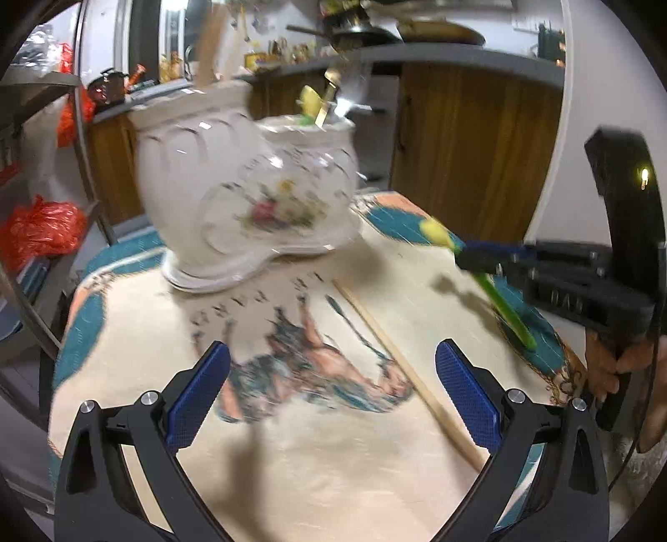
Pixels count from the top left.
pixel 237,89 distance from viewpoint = 120 mm
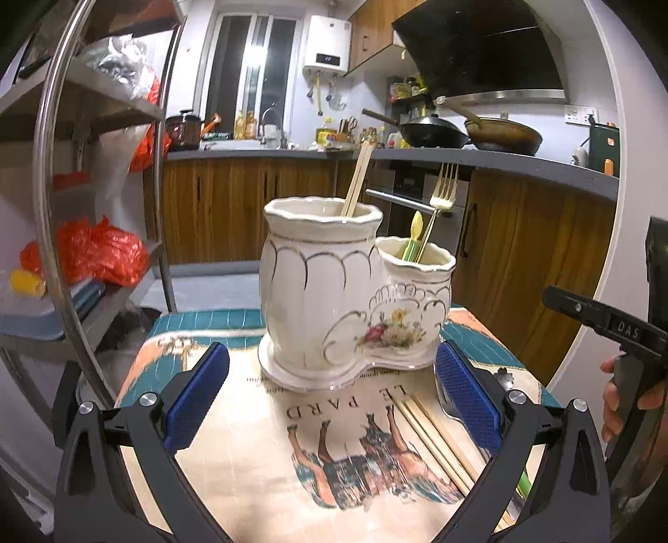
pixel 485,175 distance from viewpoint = 536 mm
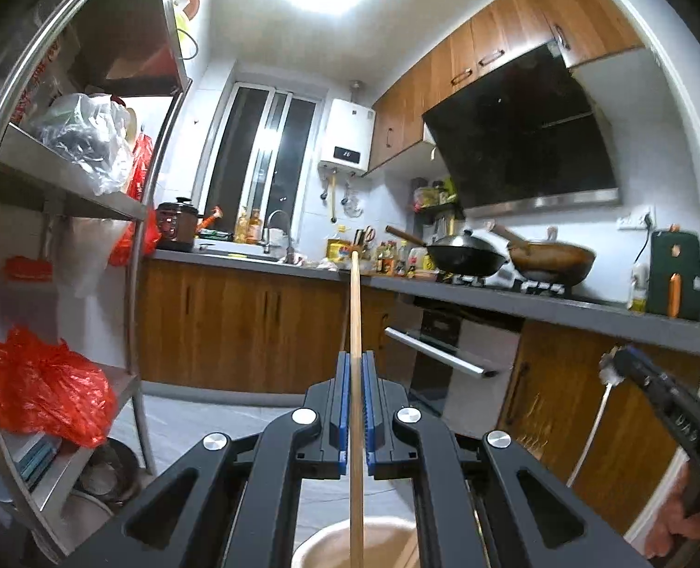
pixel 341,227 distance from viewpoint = 2021 mm
